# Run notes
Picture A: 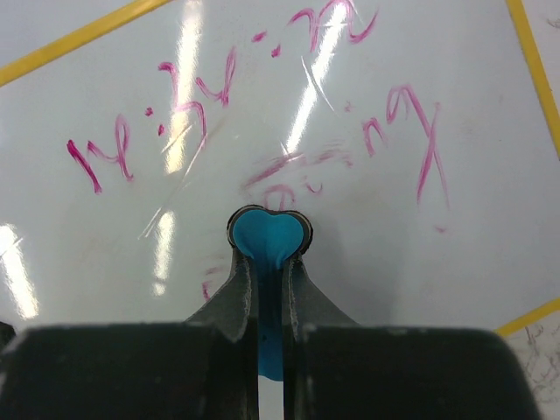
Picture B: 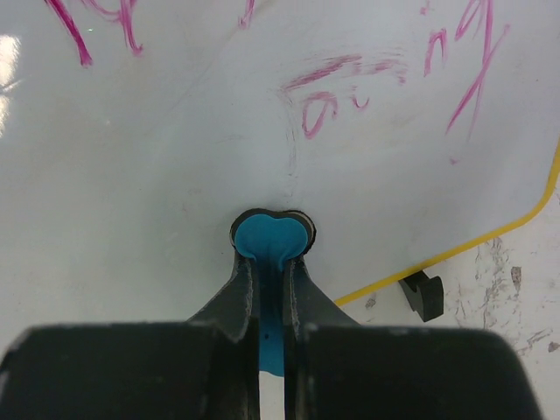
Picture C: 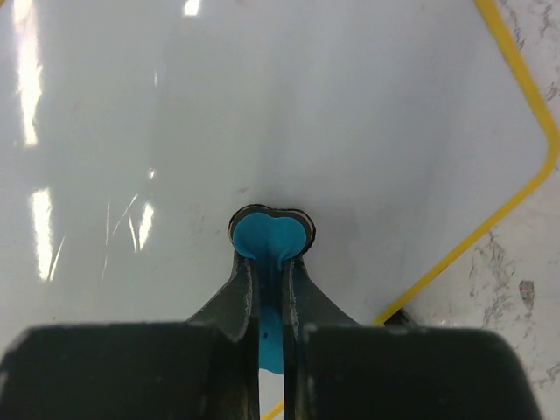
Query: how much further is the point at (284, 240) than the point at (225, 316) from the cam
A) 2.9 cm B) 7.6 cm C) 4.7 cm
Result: C
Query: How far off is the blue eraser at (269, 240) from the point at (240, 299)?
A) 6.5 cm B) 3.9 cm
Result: B
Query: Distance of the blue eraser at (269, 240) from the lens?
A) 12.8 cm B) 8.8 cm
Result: A
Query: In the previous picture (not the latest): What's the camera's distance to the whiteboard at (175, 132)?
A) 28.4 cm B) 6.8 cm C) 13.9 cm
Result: C
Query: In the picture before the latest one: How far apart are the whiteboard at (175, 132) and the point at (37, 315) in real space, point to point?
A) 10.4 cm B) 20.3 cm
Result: A
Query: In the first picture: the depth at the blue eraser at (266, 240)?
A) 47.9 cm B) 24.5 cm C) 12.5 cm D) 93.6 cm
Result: C
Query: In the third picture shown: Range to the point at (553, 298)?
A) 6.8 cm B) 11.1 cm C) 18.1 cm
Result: C
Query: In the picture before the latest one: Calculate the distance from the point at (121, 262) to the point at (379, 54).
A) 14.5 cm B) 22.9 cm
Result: A
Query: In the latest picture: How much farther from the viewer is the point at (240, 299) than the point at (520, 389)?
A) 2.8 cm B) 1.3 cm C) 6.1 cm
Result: C
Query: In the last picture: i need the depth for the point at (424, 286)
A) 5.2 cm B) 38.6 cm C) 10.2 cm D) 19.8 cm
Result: D
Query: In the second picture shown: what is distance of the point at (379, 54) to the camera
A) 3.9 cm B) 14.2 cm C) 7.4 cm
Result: B
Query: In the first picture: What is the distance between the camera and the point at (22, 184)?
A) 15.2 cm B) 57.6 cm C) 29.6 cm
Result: A
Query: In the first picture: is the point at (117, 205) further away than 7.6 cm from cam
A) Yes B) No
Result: A
